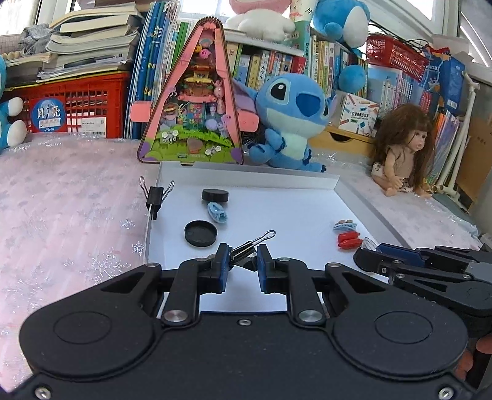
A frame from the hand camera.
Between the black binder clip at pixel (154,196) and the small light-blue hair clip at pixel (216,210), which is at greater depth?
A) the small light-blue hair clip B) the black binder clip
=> A) the small light-blue hair clip
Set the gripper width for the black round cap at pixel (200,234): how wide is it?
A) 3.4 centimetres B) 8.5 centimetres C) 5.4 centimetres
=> A) 3.4 centimetres
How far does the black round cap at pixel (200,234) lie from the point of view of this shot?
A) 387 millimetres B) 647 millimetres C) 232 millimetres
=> C) 232 millimetres
